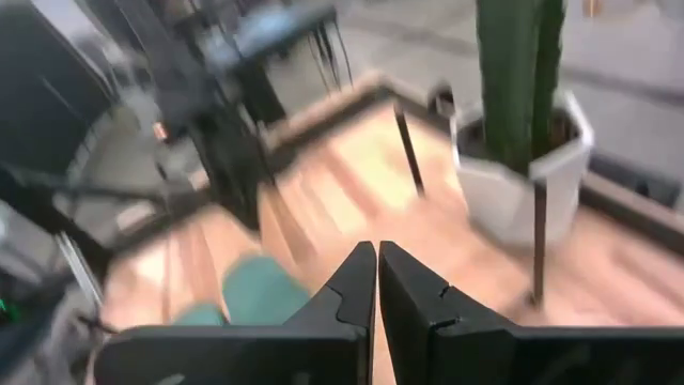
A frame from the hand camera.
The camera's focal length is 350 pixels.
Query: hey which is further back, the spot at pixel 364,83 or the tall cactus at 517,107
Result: spot at pixel 364,83
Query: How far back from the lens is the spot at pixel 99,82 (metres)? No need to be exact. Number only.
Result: 3.71
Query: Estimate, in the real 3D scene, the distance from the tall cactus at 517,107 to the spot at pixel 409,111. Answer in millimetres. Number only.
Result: 419
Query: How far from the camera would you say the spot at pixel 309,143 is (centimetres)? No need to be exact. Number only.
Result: 78
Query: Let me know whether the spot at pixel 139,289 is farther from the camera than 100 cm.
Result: No.
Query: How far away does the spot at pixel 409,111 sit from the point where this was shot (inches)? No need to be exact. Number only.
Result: 29
